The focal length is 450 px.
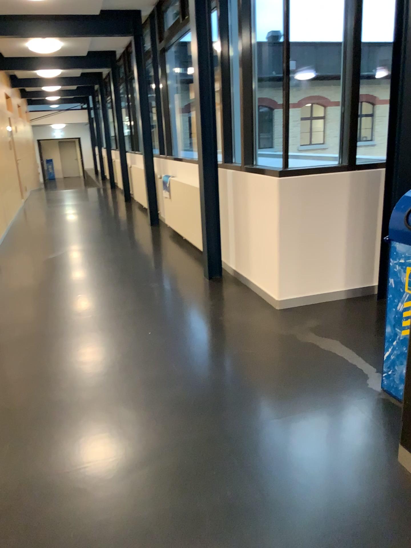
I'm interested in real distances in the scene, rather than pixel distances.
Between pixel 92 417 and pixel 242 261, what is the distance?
2.32 meters

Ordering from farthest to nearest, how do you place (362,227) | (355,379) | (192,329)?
(362,227)
(192,329)
(355,379)

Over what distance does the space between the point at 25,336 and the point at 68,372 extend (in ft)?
2.63

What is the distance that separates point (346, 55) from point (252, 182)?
1161 mm

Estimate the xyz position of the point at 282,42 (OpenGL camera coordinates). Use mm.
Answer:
(570, 1645, -3312)

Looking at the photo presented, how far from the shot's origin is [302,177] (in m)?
3.47

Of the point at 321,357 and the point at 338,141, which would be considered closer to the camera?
the point at 321,357

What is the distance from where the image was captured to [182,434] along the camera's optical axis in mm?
2217

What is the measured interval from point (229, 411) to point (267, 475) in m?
0.50

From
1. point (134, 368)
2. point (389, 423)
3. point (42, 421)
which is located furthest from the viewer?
point (134, 368)

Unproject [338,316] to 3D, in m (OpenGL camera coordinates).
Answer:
(1.04, -0.38, -3.52)

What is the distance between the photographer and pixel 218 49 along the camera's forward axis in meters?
3.96

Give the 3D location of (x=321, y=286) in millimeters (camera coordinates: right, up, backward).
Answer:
(979, -159, -3811)

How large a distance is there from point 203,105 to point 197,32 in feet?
2.05

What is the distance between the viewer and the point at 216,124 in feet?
13.7

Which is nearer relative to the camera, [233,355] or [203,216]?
[233,355]

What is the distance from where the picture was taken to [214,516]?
5.68 feet

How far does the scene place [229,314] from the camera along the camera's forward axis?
12.1 ft

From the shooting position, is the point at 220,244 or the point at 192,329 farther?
the point at 220,244

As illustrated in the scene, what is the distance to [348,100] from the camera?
3.44m

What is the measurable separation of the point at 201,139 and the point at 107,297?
1.73m

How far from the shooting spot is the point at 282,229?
11.6 ft

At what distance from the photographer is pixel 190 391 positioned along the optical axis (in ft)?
8.51
